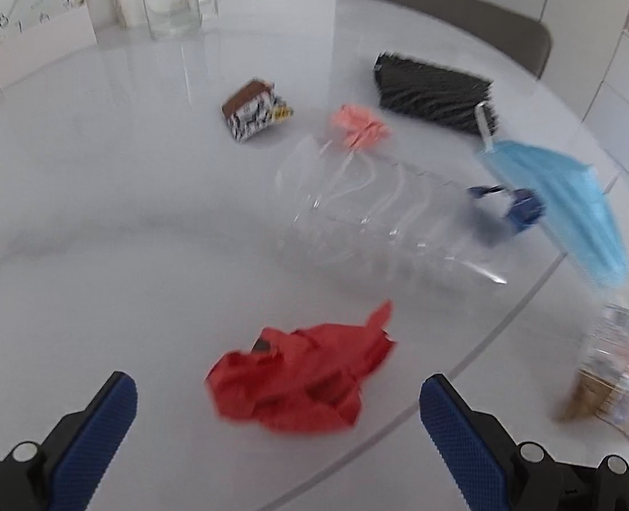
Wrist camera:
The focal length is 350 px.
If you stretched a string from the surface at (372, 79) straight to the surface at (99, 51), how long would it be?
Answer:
Around 16.6 inches, point to point.
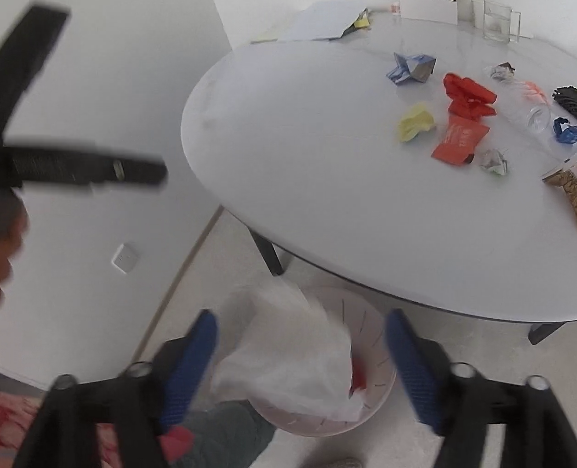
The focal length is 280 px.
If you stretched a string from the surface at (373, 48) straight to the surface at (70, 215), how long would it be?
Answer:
Around 38.4 inches, point to point.
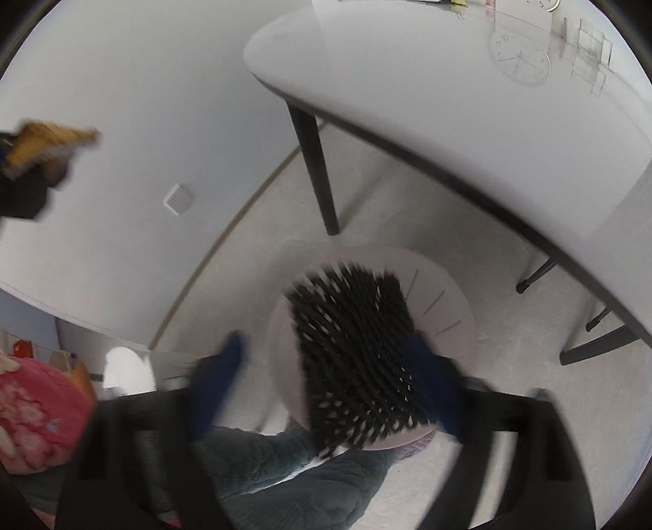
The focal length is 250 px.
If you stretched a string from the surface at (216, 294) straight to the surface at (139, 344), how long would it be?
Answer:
Around 19.3 inches, point to point.
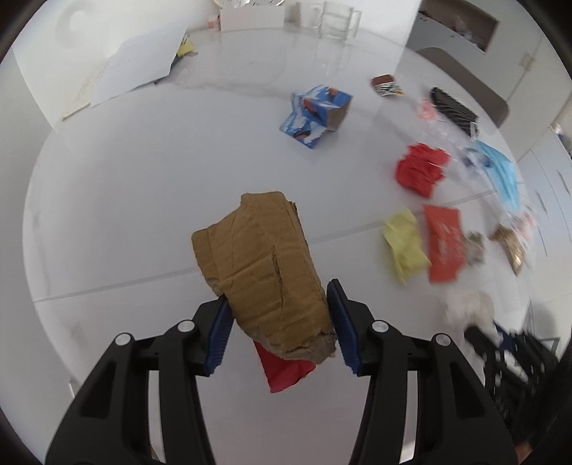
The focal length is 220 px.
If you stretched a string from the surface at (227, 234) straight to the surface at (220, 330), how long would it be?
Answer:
Around 1.7 inches, point to point.
